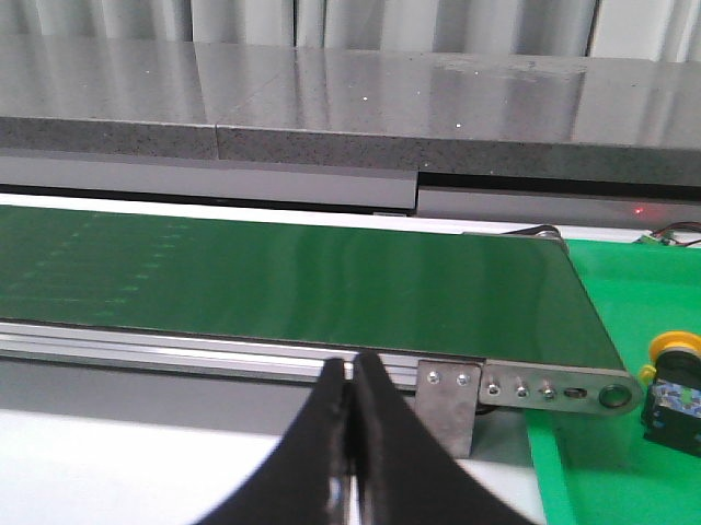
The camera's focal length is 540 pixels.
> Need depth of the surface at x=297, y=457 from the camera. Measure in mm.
76 mm
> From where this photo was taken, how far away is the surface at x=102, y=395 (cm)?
35.8 cm
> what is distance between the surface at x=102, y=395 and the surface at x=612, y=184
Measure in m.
0.531 m
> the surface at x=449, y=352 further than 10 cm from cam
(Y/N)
Y
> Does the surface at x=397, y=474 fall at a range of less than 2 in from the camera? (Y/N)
N
